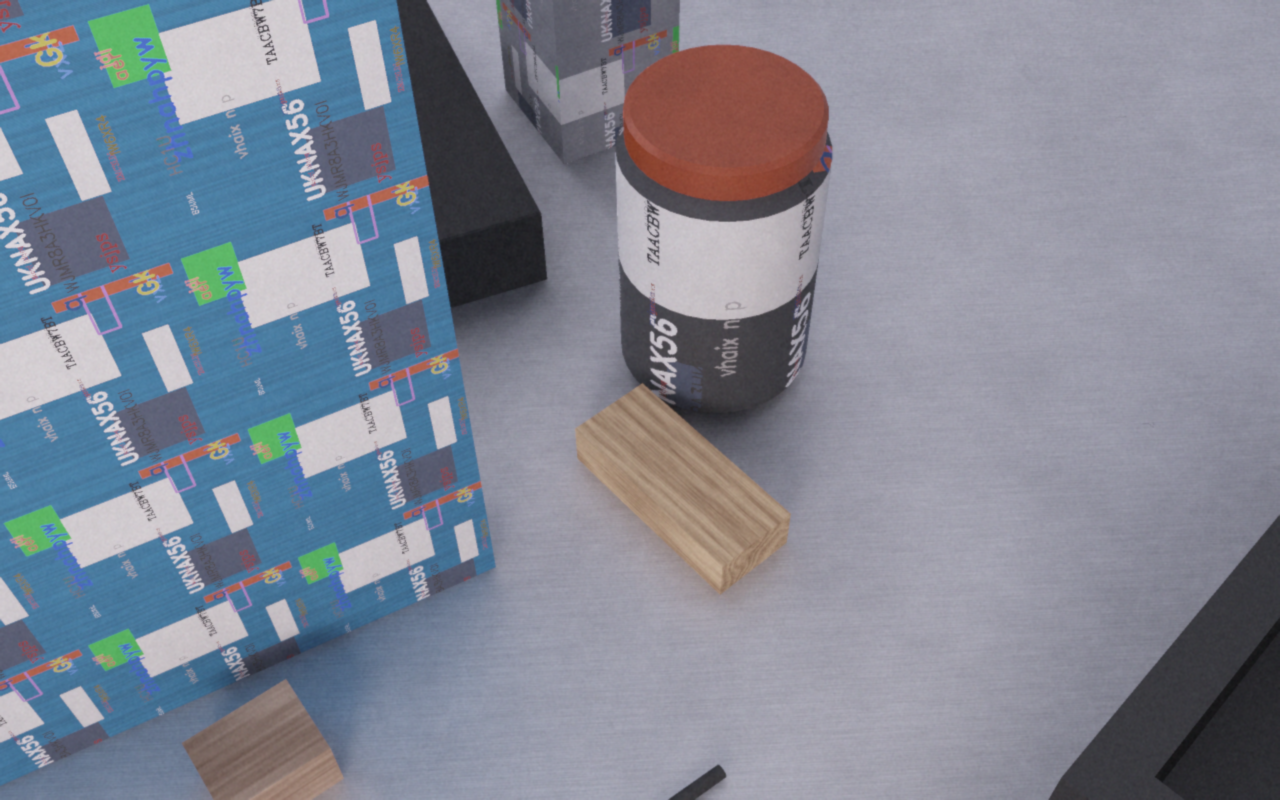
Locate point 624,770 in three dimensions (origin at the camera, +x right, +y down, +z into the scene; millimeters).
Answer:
(-5, 125, 442)

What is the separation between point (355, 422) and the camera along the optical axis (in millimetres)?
398

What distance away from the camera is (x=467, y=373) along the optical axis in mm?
555

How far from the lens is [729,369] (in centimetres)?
51.2

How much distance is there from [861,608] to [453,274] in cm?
22.4

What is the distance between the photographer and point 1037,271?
1.936 feet

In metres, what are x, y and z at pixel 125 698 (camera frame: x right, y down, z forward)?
(-0.173, 0.100, 0.439)

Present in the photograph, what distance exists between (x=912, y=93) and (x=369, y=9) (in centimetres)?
42.8

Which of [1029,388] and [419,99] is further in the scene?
[419,99]

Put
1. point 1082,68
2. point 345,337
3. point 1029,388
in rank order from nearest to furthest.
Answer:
1. point 345,337
2. point 1029,388
3. point 1082,68

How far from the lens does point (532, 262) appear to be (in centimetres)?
57.7

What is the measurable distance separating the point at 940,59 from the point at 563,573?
36.7 centimetres

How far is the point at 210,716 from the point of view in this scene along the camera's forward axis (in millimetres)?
456

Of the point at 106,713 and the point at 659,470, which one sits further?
the point at 659,470

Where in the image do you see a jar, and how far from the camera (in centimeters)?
(720, 224), 45.2 centimeters

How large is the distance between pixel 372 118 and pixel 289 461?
12.1 cm

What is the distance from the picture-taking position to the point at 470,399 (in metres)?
0.546

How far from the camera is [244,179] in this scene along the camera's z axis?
0.317 meters
